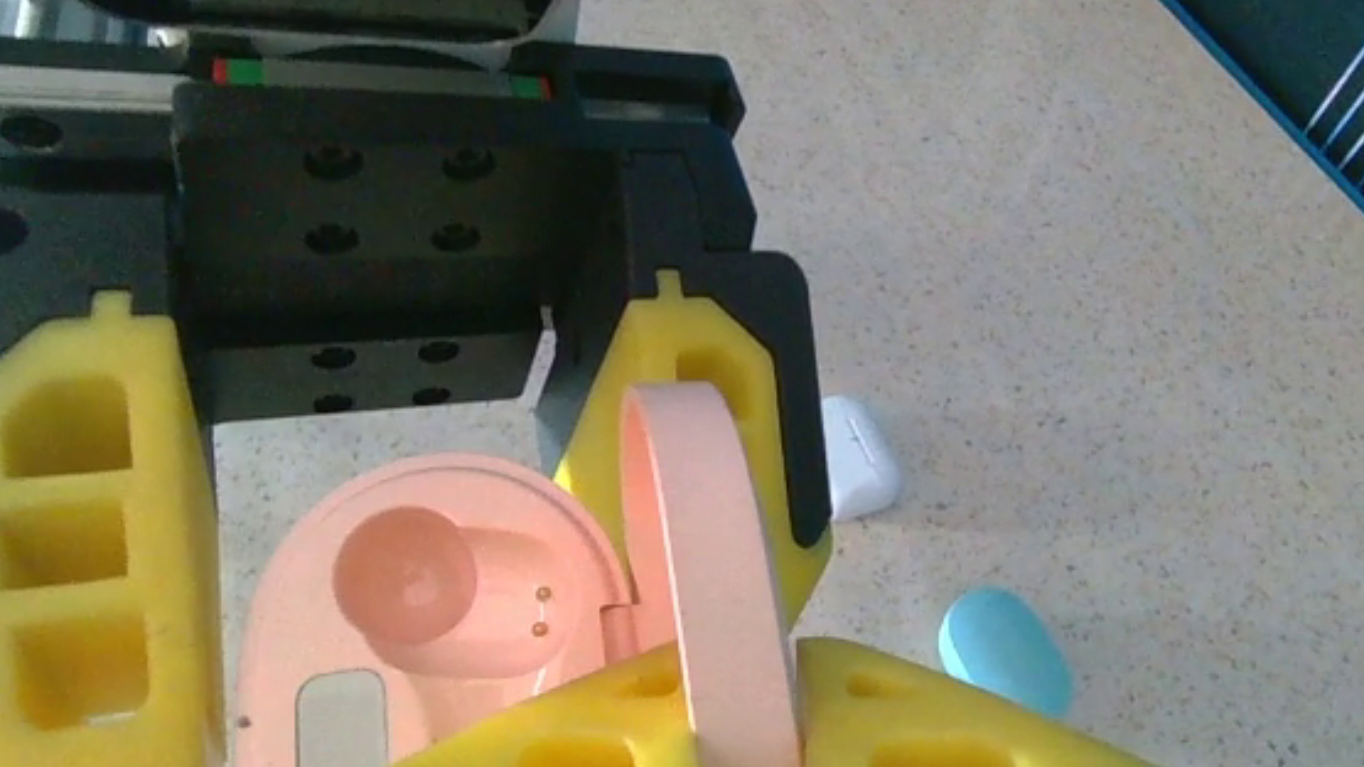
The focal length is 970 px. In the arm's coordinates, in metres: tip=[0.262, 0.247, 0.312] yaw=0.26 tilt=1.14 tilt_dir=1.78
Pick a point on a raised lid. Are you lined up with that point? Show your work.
Raised lid: at (711, 591)
Spot straight below the gripper: (765, 686)
Gap right in the picture ≈ -0.006 m
Gap up in the picture ≈ 0.000 m
Picture right, in the arm's axes = (cos(yaw), sin(yaw)) = (cos(0.26), sin(0.26)) = (0.966, 0.257)
Picture up, in the arm's axes = (-sin(yaw), cos(yaw)) = (-0.257, 0.966)
Move = gap right × picture right + gap up × picture up = -0.006 × (0.966, 0.257) + 0.000 × (-0.257, 0.966) = (-0.006, -0.002) m
Goal = tip + move = (0.262, 0.247) + (-0.006, -0.002) = (0.256, 0.245) m
Distance to move = √((-0.006)² + (-0.002)²) = 0.006 m
Lined up (within 0.02 m)? 0.006 < 0.02, so yes
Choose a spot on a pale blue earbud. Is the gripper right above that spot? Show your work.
Pale blue earbud: at (1006, 647)
Spot straight below the gripper: (765, 686)
Gap right in the picture ≈ 0.127 m
Gap up in the picture ≈ 0.109 m
Picture right, in the arm's axes = (cos(yaw), sin(yaw)) = (cos(0.26), sin(0.26)) = (0.966, 0.257)
Picture up, in the arm's axes = (-sin(yaw), cos(yaw)) = (-0.257, 0.966)
Move = gap right × picture right + gap up × picture up = 0.127 × (0.966, 0.257) + 0.109 × (-0.257, 0.966) = (0.095, 0.138) m
Goal = tip + move = (0.262, 0.247) + (0.095, 0.138) = (0.357, 0.385) m
Distance to move = √(0.095² + 0.138²) = 0.168 m
Lined up (within 0.02 m)? 0.168 ≥ 0.02, so no
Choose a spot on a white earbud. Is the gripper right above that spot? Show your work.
White earbud: at (858, 453)
Spot straight below the gripper: (765, 686)
Gap right in the picture ≈ 0.075 m
Gap up in the picture ≈ 0.199 m
Picture right, in the arm's axes = (cos(yaw), sin(yaw)) = (cos(0.26), sin(0.26)) = (0.966, 0.257)
Picture up, in the arm's axes = (-sin(yaw), cos(yaw)) = (-0.257, 0.966)
Move = gap right × picture right + gap up × picture up = 0.075 × (0.966, 0.257) + 0.199 × (-0.257, 0.966) = (0.021, 0.212) m
Goal = tip + move = (0.262, 0.247) + (0.021, 0.212) = (0.283, 0.459) m
Distance to move = √(0.021² + 0.212²) = 0.213 m
Lined up (within 0.02 m)? 0.213 ≥ 0.02, so no
